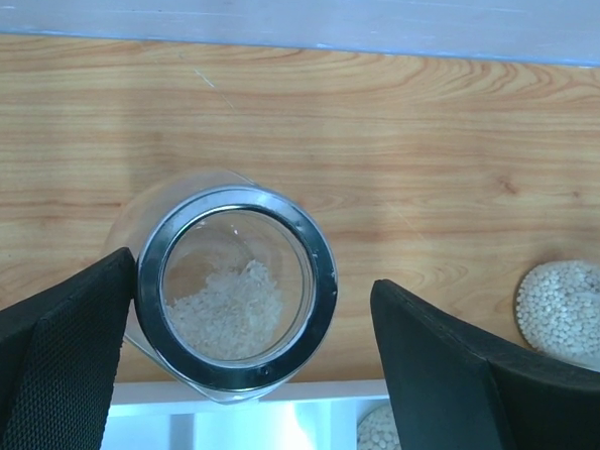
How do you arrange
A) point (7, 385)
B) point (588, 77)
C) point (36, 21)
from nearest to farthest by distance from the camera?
point (7, 385) → point (36, 21) → point (588, 77)

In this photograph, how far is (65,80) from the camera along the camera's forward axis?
22.7cm

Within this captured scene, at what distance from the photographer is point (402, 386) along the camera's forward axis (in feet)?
0.39

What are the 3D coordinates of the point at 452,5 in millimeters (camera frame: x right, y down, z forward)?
(82, -120, 246)

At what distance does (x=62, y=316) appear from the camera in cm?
8.8

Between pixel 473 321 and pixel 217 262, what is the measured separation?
0.20m

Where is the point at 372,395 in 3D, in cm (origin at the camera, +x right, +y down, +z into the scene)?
(3.6, 8.6, 22.2)

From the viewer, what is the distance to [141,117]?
238 millimetres

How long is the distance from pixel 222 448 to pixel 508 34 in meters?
0.30

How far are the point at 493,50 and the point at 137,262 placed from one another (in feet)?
0.92

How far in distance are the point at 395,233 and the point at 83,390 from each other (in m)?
0.22

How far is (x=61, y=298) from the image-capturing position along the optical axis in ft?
0.32

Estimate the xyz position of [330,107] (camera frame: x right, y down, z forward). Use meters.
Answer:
(0.018, -0.073, 0.274)

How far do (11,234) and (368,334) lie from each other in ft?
0.68

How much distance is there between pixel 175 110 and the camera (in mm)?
244

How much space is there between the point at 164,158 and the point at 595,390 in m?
0.22

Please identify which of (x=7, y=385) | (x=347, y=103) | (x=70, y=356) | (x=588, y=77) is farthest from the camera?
(x=588, y=77)

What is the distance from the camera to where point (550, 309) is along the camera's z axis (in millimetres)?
283

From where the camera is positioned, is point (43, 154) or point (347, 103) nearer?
point (43, 154)

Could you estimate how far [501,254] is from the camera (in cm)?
30.1

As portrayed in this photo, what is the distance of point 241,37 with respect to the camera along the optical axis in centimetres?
25.4

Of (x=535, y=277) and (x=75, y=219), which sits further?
(x=535, y=277)

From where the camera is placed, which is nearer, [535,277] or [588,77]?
[535,277]
